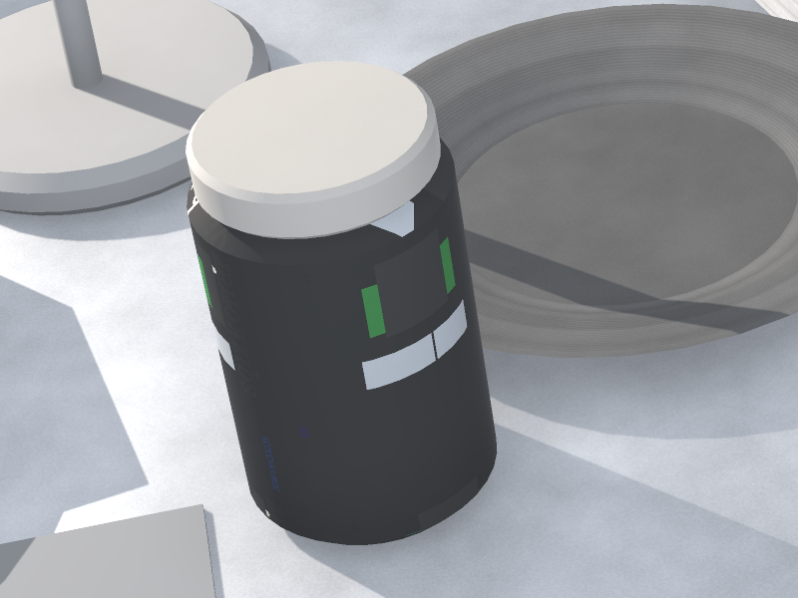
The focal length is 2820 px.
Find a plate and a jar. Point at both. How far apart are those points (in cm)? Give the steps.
Plate: pixel (624, 175), depth: about 95.4 cm
Jar: pixel (342, 301), depth: about 76.7 cm
Gap in the image plane: about 10.1 cm
Depth gap = 95.4 - 76.7 = 18.7 cm
Total distance = sqrt(gap in the image plane^2 + depth gap^2) = sqrt(10.1^2 + 18.7^2) = 21.3 cm
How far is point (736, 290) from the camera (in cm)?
88.5
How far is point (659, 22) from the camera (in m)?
1.008
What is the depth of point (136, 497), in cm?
85.9
